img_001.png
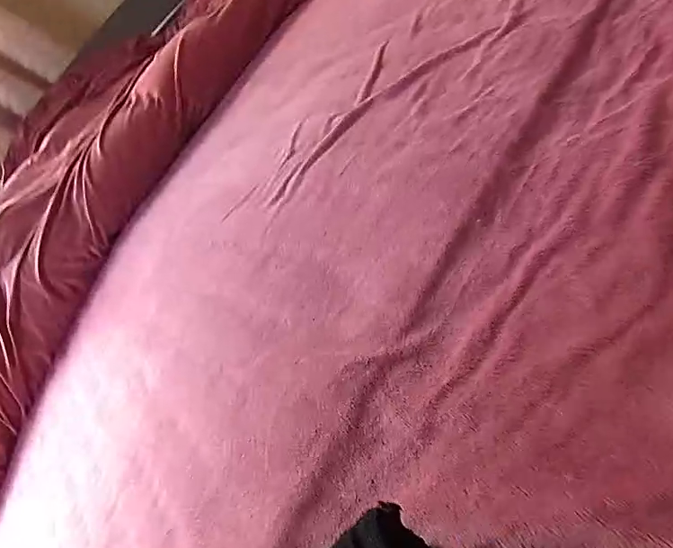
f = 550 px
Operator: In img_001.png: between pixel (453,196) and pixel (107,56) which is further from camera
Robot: It would be pixel (107,56).
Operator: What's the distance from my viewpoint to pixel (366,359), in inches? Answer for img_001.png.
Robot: 10.3 inches.
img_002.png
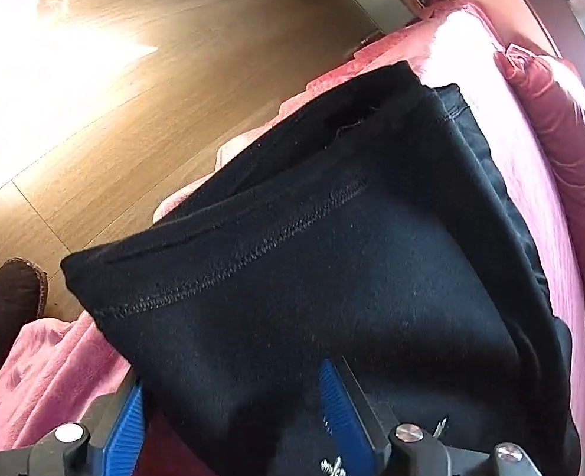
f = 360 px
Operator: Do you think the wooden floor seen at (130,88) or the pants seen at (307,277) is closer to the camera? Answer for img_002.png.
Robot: The pants is in front.
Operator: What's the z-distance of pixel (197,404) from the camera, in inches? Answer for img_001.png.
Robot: Looks like 14.7 inches.
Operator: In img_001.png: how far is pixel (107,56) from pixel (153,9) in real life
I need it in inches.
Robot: 9.1 inches or so.
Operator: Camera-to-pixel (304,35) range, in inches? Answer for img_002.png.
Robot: The camera is 41.2 inches from pixel (304,35).
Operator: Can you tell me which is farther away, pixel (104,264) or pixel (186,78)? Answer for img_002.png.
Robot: My answer is pixel (186,78).
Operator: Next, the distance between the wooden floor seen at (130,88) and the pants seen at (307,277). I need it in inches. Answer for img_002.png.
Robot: approx 25.7 inches
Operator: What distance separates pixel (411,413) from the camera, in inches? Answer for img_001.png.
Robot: Estimated at 8.8 inches.
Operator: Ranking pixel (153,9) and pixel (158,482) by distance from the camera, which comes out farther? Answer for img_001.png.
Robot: The farther one is pixel (153,9).
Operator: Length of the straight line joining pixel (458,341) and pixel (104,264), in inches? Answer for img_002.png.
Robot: ~6.0 inches
